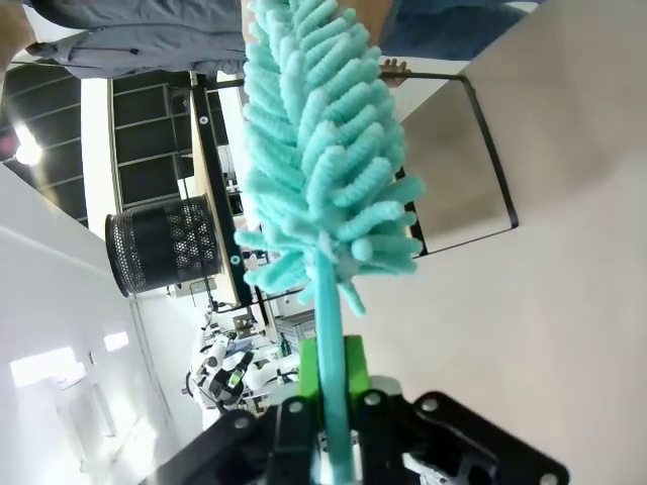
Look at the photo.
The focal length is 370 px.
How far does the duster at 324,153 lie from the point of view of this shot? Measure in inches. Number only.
5.1
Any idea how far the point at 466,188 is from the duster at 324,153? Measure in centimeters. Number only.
50.0
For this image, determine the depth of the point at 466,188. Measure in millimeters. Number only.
563
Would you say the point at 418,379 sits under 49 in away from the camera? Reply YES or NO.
YES
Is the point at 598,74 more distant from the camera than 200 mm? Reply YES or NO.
YES
